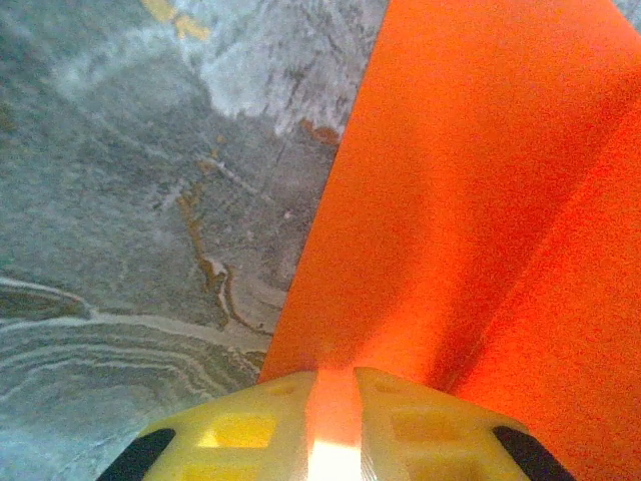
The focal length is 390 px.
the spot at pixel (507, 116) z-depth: 2.9 in
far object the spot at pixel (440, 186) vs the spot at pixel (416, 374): the spot at pixel (416, 374)
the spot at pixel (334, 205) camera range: 2.6 in
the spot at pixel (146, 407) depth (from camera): 2.6 in
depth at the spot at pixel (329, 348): 3.3 in
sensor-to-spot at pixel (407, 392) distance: 2.9 in
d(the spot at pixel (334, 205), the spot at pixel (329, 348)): 1.3 in
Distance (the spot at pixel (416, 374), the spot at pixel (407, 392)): 1.0 in
